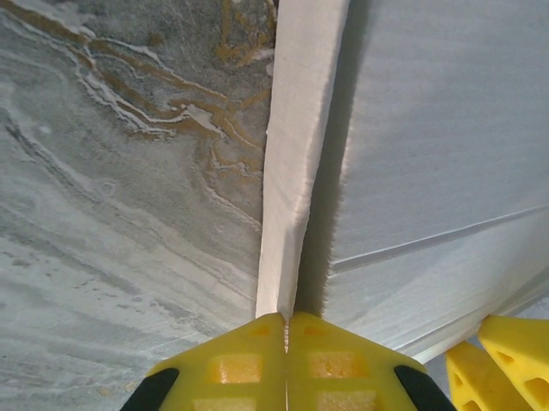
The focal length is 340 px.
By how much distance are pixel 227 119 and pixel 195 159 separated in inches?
0.51

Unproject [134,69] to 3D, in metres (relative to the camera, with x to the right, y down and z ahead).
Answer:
(-0.030, -0.028, 0.069)

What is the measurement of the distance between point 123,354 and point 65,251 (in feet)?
0.136

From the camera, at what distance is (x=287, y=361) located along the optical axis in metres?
0.066

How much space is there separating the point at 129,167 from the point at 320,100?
4.6 cm

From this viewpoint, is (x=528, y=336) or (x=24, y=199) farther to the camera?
(x=528, y=336)

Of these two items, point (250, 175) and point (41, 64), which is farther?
point (250, 175)

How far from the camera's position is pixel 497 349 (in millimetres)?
146

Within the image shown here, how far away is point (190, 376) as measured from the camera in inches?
2.39

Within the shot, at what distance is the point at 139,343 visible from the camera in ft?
0.340

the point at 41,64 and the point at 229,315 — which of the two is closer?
the point at 41,64

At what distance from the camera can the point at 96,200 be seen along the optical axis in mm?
78

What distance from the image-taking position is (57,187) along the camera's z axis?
2.86 inches

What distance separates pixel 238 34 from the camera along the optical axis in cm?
7.6

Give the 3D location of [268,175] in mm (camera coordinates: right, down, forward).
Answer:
(-3, -9, 95)

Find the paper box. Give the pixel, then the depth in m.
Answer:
[296,171], 0.083 m

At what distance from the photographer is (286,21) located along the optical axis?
7.5cm
